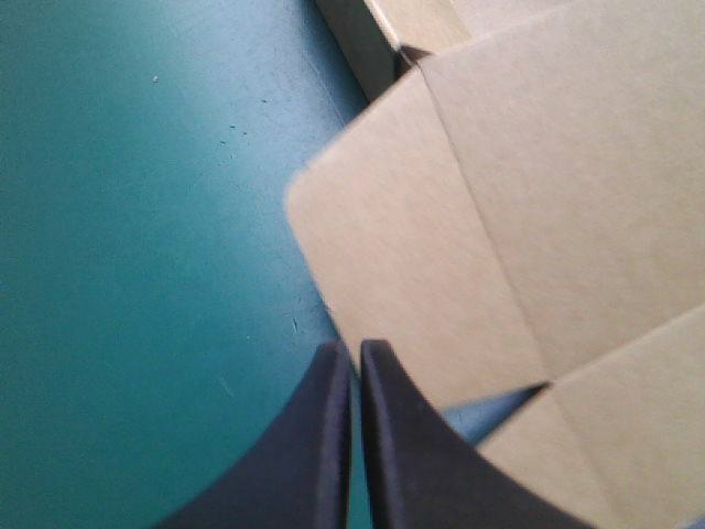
Let me know the depth of the spot at [46, 217]. Use inches. Just the number. 14.5
Between the spot at [530, 116] and the spot at [219, 456], which is further from where the shot was taken? spot at [219, 456]
Is the gap between the camera and the spot at [299, 497] smaller than 1.7 inches? Reply YES or NO. NO
